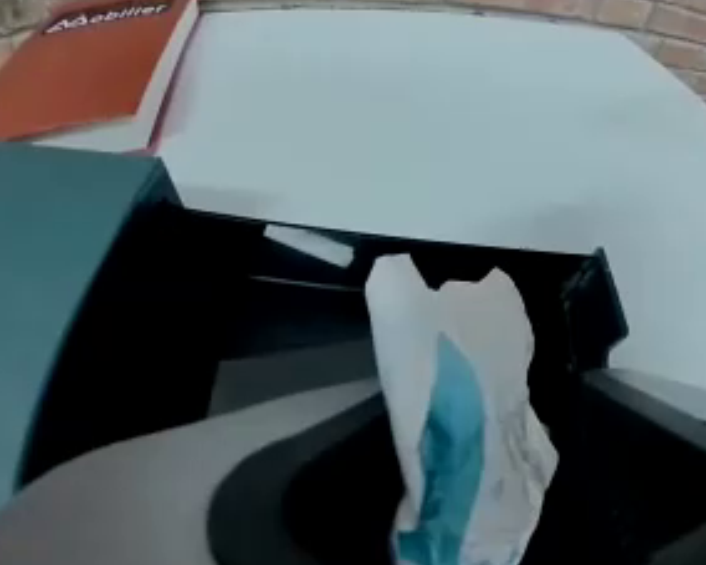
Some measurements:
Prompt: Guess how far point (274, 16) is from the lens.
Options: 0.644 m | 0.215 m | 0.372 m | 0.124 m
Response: 0.372 m

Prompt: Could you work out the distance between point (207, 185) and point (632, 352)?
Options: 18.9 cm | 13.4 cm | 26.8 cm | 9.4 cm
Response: 26.8 cm

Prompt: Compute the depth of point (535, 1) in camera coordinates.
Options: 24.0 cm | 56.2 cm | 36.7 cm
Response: 36.7 cm

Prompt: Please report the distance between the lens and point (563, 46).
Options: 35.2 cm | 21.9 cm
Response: 35.2 cm

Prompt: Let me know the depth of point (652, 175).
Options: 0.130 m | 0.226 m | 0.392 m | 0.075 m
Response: 0.226 m

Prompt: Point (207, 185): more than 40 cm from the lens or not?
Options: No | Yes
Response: No

